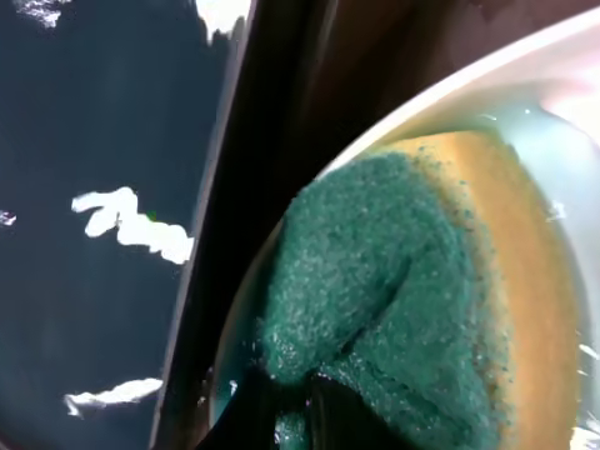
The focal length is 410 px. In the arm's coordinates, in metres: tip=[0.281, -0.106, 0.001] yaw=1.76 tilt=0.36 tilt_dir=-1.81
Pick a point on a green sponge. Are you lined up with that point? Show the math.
Green sponge: at (375, 316)
Where the gripper would land: (292, 369)
Offset right in the image: about 0.018 m
Offset up in the image: about 0.017 m
Image right, in the arm's axes = (cos(yaw), sin(yaw)) = (cos(1.76), sin(1.76)) = (-0.188, 0.982)
Image up, in the arm's axes = (-sin(yaw), cos(yaw)) = (-0.982, -0.188)
Move = offset right * image right + offset up * image up = 0.018 * (-0.188, 0.982) + 0.017 * (-0.982, -0.188) = (-0.020, 0.014) m
Target = tip + move = (0.281, -0.106) + (-0.020, 0.014) = (0.261, -0.092) m
Distance to move = sqrt((-0.020)^2 + 0.014^2) = 0.024 m
Lined up (within 0.02 m)? 0.024 >= 0.02, so no
